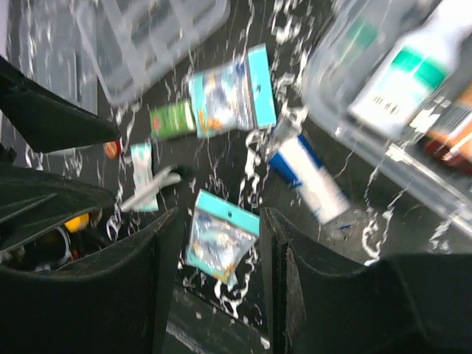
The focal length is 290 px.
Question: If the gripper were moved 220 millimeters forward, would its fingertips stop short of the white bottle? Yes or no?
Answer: No

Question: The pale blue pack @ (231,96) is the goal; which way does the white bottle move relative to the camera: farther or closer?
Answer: Farther

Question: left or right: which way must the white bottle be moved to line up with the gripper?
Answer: Left

